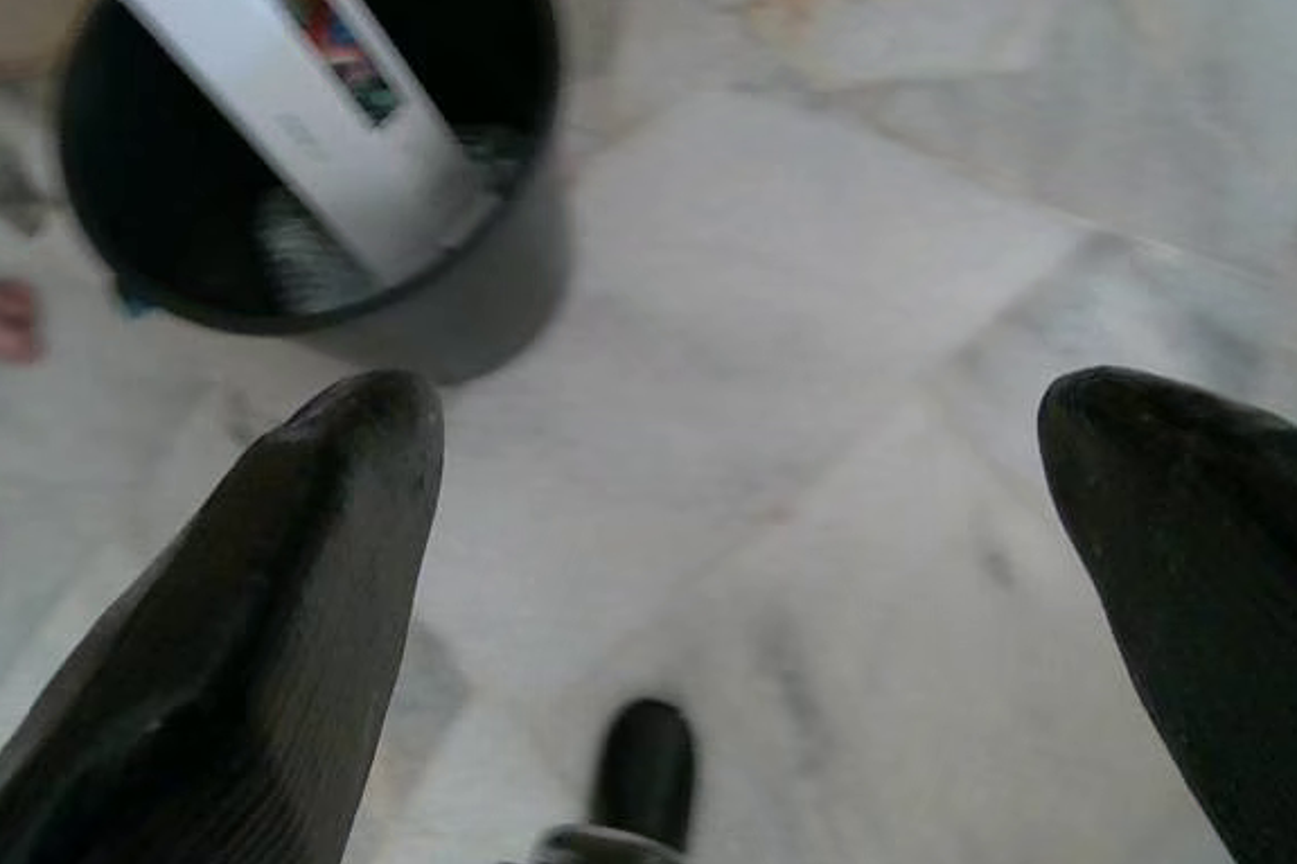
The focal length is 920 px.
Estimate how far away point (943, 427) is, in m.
0.707
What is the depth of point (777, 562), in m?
0.691
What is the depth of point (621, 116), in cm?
80.9
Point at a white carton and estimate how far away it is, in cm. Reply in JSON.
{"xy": [294, 75], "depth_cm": 58.9}
